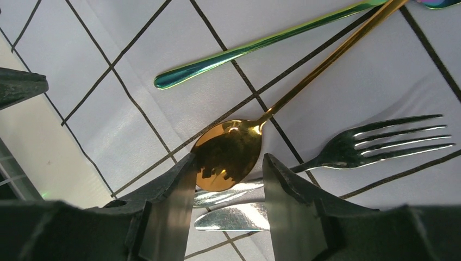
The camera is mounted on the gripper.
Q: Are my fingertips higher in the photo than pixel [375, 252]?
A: Yes
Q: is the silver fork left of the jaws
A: No
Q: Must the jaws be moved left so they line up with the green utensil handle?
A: Yes
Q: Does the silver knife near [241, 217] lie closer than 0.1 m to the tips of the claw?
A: Yes
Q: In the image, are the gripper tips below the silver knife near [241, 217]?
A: No
